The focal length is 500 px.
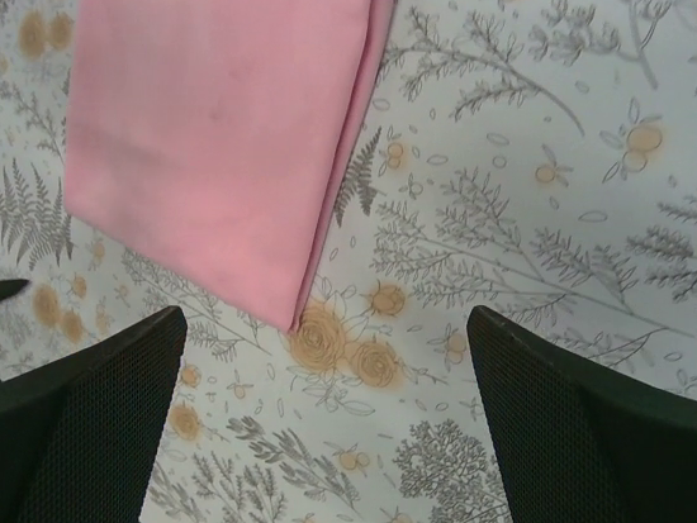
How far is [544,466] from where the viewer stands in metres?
0.099

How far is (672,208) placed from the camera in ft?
0.715

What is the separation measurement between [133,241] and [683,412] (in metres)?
0.343

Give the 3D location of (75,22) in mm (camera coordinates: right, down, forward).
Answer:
(-220, -193, 386)

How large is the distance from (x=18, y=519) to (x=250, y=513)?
12.47 inches

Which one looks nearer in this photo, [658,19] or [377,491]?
[658,19]

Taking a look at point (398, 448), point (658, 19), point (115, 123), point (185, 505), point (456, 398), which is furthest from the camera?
point (185, 505)

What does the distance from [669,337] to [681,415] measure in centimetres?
17.9

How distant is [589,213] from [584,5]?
94 mm

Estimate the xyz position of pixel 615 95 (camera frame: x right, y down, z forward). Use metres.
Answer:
(0.119, -0.074, 0.223)

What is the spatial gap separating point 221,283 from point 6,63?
324 millimetres

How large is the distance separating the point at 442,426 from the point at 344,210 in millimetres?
133

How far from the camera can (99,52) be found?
34.4 centimetres

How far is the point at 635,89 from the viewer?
0.719 feet

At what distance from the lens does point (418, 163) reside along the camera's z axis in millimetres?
268

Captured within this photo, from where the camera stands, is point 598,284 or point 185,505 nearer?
point 598,284

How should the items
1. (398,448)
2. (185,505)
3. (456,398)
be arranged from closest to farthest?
(456,398) → (398,448) → (185,505)

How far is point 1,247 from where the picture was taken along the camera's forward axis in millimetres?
470

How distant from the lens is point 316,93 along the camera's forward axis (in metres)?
0.270

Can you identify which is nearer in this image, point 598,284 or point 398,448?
point 598,284

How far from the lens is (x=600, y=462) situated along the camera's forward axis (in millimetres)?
79

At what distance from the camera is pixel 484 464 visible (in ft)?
0.884

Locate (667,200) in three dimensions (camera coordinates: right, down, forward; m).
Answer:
(0.138, -0.026, 0.219)
